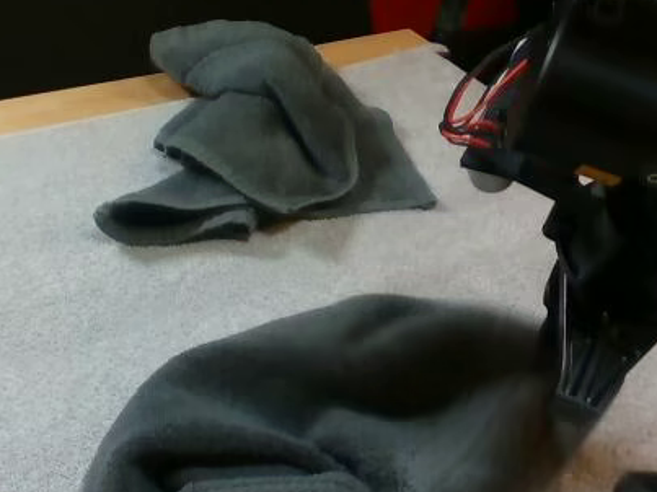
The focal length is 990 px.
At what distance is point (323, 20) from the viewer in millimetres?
1689

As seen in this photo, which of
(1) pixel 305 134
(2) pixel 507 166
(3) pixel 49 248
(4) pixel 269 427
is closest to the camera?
(2) pixel 507 166

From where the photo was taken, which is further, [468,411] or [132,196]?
[132,196]

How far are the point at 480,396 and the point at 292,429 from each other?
0.361 feet

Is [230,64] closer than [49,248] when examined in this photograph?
No

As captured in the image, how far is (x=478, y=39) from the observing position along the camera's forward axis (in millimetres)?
1637

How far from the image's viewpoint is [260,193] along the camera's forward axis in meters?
0.697

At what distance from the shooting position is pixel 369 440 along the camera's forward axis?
0.545 meters

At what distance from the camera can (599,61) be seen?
1.133 feet

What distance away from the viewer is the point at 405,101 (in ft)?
2.953

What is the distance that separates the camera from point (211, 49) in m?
0.819

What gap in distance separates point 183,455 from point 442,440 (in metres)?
0.144

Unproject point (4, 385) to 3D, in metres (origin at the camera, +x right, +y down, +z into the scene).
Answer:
(-0.185, 0.079, 0.556)

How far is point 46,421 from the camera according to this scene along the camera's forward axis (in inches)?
21.19

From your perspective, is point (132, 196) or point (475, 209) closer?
point (132, 196)

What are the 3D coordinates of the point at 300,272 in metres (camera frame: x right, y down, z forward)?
(-0.019, 0.018, 0.676)

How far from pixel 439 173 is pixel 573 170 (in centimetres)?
43.7

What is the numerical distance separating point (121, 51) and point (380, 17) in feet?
1.945

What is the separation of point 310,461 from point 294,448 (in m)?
0.011

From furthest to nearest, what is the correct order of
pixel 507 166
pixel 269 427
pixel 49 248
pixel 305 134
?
pixel 305 134
pixel 49 248
pixel 269 427
pixel 507 166

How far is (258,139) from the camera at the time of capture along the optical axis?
2.420 ft

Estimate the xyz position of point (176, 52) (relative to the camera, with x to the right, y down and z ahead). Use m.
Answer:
(-0.126, -0.160, 0.835)

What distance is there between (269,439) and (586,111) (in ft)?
0.821
